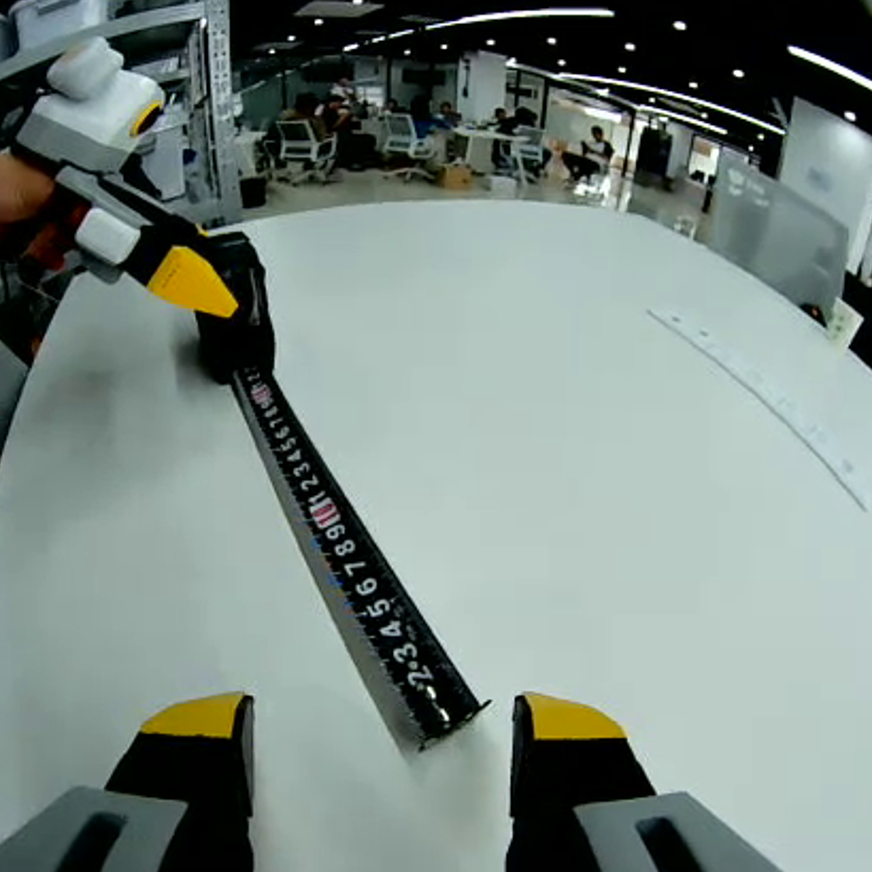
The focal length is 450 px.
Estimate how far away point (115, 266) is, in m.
0.188
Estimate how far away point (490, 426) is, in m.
0.250
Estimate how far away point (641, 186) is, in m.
3.669
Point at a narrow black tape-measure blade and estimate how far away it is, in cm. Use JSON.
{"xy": [351, 571], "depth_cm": 17.1}
